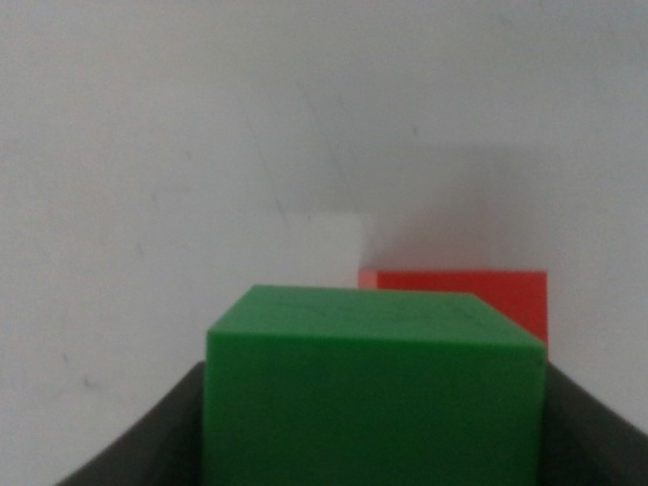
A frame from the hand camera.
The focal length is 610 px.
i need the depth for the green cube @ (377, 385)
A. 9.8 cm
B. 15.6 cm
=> A.
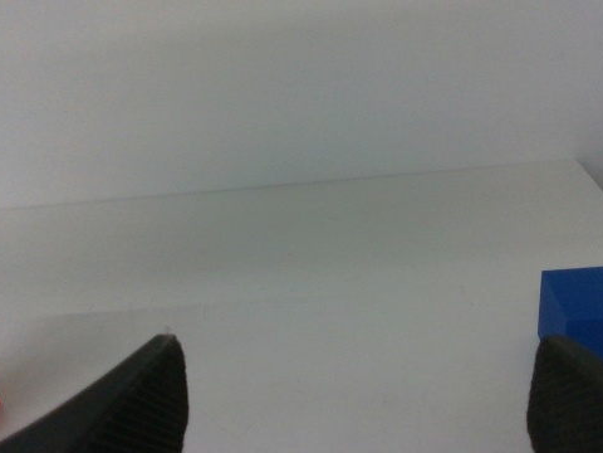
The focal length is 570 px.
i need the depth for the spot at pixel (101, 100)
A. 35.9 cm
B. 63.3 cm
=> B.
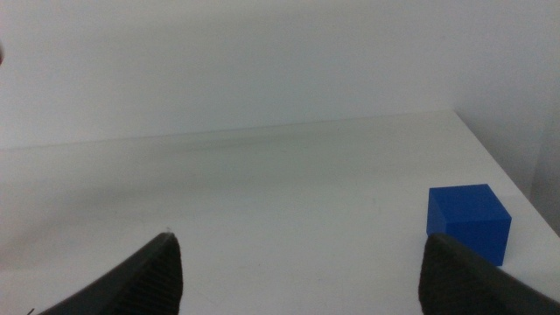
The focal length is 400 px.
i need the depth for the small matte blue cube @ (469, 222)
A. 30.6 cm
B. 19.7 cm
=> A.
